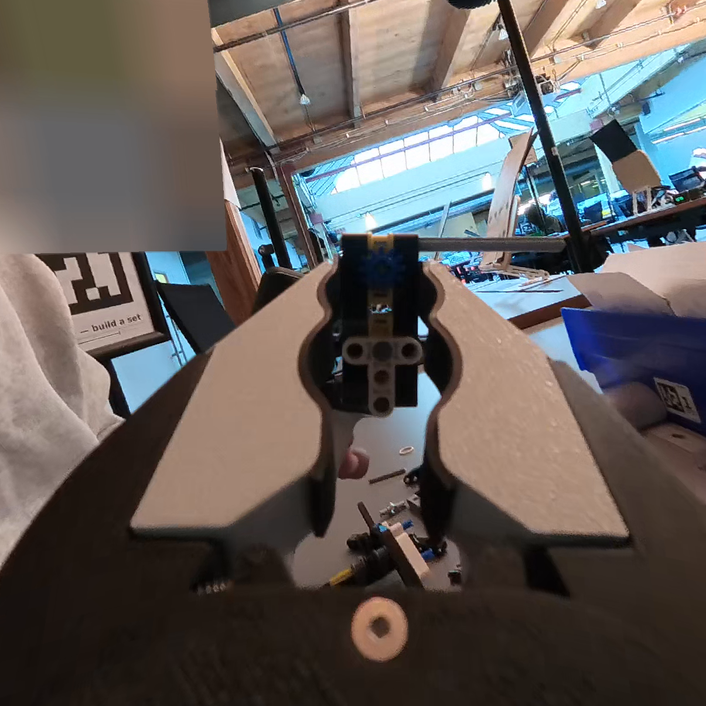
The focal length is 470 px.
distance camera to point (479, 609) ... 5.4 cm
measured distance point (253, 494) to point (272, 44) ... 511.6 cm
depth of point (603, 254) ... 353.2 cm
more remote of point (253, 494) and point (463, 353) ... point (463, 353)
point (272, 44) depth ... 419.3 cm
